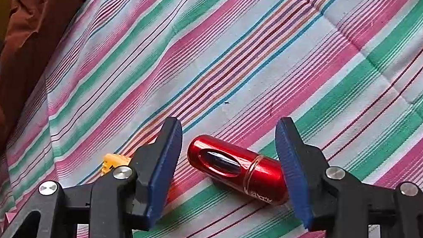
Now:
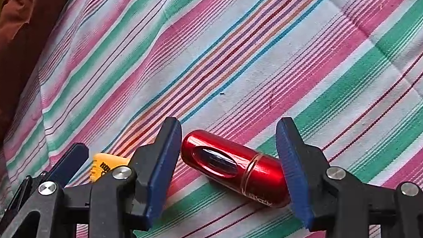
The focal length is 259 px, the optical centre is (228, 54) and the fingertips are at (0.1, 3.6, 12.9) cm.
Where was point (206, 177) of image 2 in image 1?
[211, 178]
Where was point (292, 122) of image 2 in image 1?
[292, 123]
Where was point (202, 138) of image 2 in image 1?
[207, 142]
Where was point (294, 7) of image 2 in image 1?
[293, 24]
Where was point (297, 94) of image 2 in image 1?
[295, 103]
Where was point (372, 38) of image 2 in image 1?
[363, 52]
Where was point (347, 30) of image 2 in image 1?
[341, 44]
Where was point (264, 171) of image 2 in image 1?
[265, 171]
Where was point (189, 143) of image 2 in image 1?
[195, 146]
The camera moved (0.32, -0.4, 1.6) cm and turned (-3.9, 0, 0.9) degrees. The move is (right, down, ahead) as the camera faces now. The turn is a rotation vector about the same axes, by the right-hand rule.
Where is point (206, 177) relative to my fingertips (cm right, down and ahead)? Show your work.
Same point in image 1: (211, 178)
Lens distortion: too large to triangulate
Depth ~ 15.6 cm
Right of the camera ~ -1.4 cm
Down from the camera ~ 8.1 cm
Offset = (right, down, depth) - fingertips = (-1.4, 8.1, 15.6) - (0.1, 3.6, 12.9) = (-1.5, 4.5, 2.7) cm
Would closing now pinch that exact spot? no
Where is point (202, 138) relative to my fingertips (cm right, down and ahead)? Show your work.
Same point in image 1: (207, 142)
Lens distortion: small
With the camera's turn undone = (207, 142) rotated by (3.9, 0, -0.9) degrees = (209, 123)
Parallax in y = 123 - 138 = -15 px
Pixels from centre = 123 - 54 = 69 px
Depth = (focal length * move down - pixels from centre * move ahead) / parallax = (259 * (-0.4) - 69 * 1.6) / (-15) = (-103.6 - 110.4) / (-15) = -214 / (-15) = 14.3 cm
Right of the camera ~ -1.4 cm
Down from the camera ~ 4.8 cm
Offset = (right, down, depth) - fingertips = (-1.4, 4.8, 14.3) - (0.1, 3.6, 12.9) = (-1.5, 1.2, 1.4) cm
Would closing now pinch that exact spot? maybe
